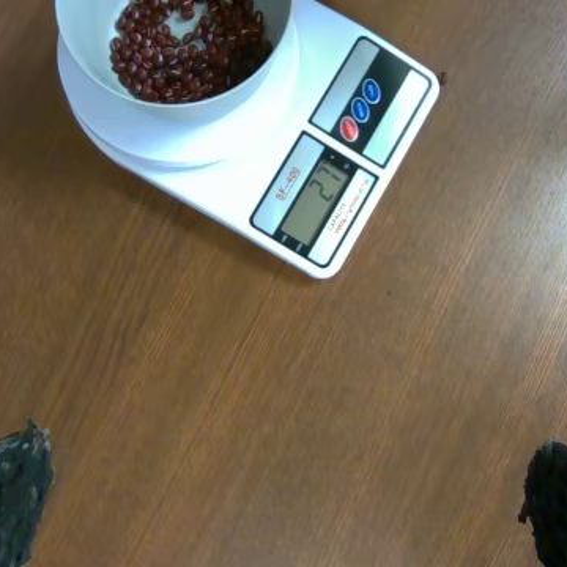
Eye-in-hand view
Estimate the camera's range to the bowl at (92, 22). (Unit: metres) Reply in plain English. 0.28m from the camera.
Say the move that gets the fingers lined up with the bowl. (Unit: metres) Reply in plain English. Adjust 0.11m left and 0.08m up.
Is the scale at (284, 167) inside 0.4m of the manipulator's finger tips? yes
